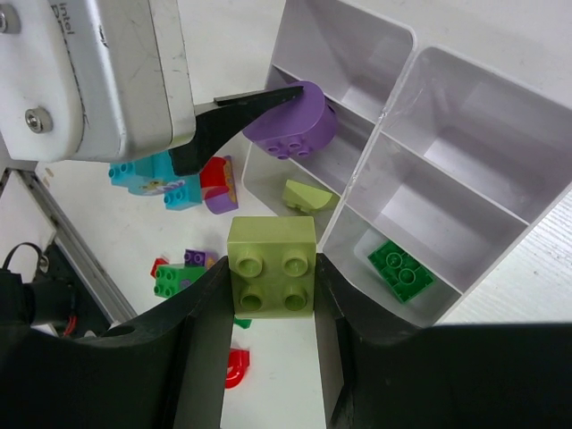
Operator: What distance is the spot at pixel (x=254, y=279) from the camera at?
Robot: Approx. 13.4 centimetres
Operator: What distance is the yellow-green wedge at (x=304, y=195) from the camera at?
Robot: Approx. 31.9 centimetres
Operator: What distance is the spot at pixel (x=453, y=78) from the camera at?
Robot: Approx. 19.4 centimetres
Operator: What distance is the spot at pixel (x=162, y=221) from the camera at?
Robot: Approx. 45.7 centimetres
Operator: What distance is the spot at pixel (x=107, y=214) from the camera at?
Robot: Approx. 51.3 centimetres
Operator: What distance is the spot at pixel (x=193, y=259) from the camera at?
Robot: Approx. 38.7 centimetres
